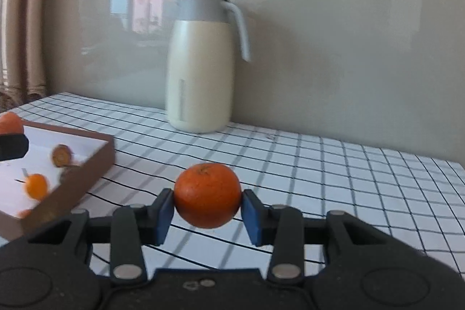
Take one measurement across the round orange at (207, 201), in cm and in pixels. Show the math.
Actual span: about 3.5 cm
Edges: (207, 163), (207, 228)
Span in the image = 228 - 163 = 65 px
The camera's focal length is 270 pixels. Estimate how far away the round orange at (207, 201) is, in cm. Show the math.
Distance = focal length * actual span / span in the image = 270 * 3.5 / 65 = 14.5 cm
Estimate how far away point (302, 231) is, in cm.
7.7
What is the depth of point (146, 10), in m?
0.63
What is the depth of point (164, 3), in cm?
60.4
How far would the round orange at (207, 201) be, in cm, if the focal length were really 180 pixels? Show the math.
Distance = focal length * actual span / span in the image = 180 * 3.5 / 65 = 9.7 cm
